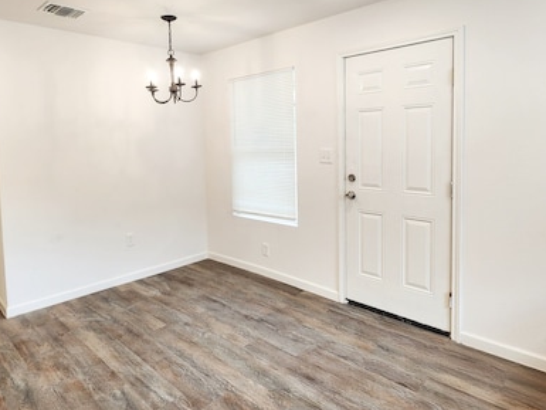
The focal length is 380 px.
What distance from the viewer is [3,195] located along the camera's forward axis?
2930mm

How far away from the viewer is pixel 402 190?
2937mm

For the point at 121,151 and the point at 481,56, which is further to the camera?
the point at 121,151

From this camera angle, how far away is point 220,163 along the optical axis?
14.0 ft

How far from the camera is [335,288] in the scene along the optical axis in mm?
3472

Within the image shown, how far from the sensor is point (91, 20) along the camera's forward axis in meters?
2.87

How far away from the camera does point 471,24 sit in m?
2.44

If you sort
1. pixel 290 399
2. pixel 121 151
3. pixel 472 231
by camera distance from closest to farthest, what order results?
pixel 290 399 → pixel 472 231 → pixel 121 151

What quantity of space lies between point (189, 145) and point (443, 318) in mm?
2953

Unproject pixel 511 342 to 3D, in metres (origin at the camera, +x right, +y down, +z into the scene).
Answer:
(1.48, 0.84, 2.61)

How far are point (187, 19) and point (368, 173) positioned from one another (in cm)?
195

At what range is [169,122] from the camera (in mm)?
4000

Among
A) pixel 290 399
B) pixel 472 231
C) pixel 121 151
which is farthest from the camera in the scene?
pixel 121 151

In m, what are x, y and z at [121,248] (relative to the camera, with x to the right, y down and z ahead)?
(-1.54, 0.42, 3.77)

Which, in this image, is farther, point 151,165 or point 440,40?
point 151,165

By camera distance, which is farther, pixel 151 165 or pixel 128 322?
pixel 151 165

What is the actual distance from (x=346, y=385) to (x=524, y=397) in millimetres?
926

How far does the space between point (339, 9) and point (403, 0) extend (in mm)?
488

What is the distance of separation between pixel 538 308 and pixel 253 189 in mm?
2509

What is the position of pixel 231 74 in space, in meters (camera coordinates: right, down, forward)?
(-0.46, -1.43, 3.93)

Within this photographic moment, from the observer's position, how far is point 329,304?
341 cm

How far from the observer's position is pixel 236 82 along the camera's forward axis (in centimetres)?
397

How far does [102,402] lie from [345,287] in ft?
6.65
